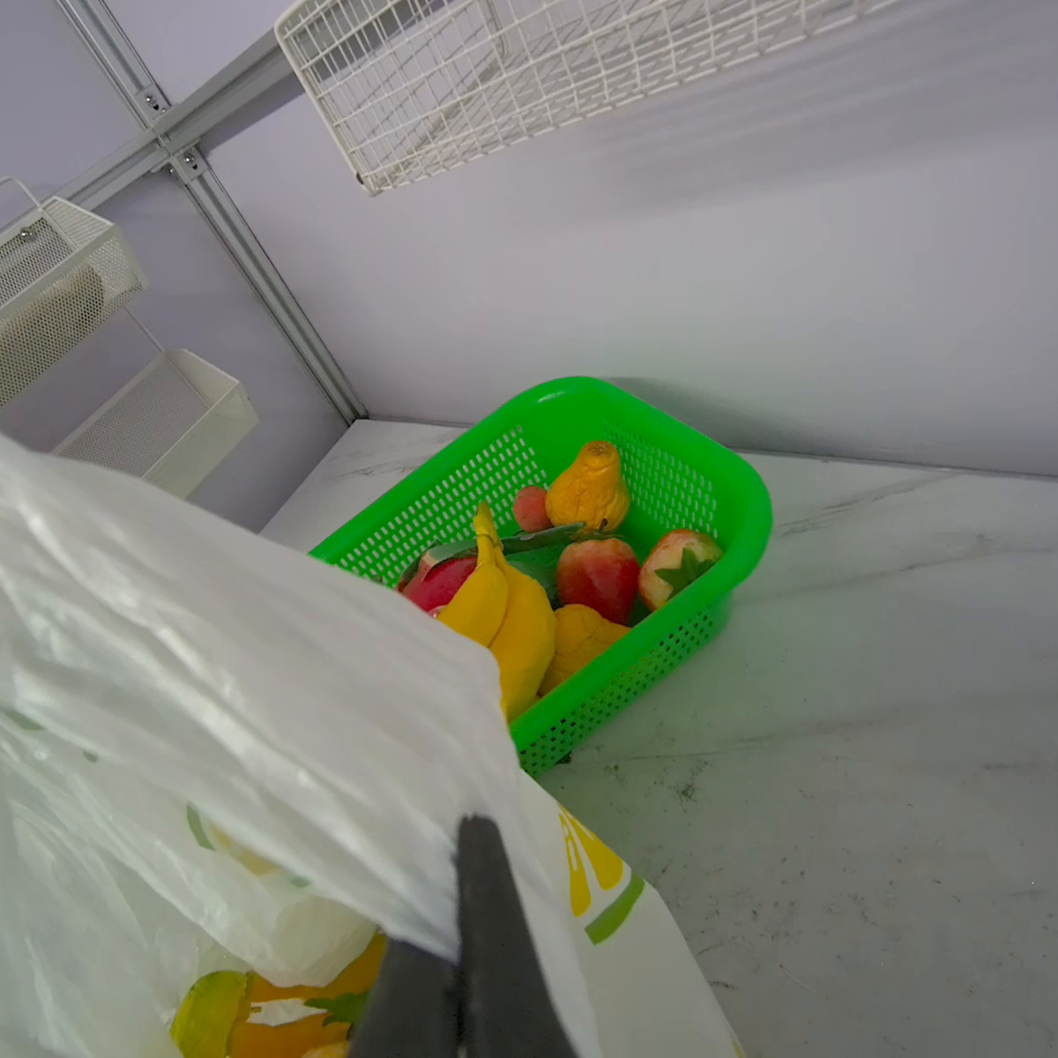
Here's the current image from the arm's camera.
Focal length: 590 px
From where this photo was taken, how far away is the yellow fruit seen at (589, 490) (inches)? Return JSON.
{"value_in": 18.0}

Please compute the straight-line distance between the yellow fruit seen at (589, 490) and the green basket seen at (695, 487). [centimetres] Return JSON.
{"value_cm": 8.3}

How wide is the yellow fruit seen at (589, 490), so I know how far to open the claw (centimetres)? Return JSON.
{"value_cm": 5.4}

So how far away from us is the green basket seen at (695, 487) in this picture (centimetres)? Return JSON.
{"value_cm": 39.6}

